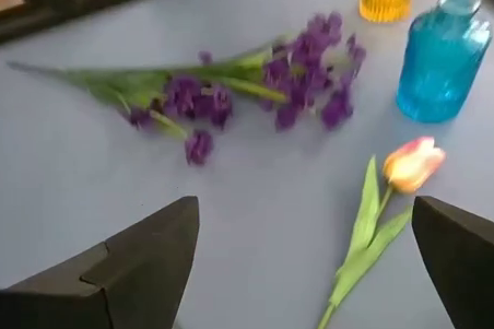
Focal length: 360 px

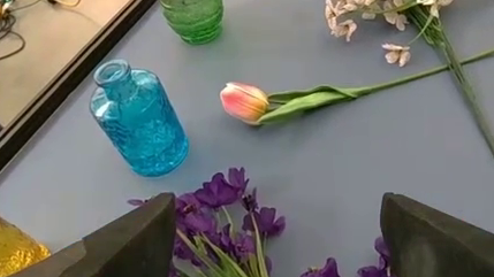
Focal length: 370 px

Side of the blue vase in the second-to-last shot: right.
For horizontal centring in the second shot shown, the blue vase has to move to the right.
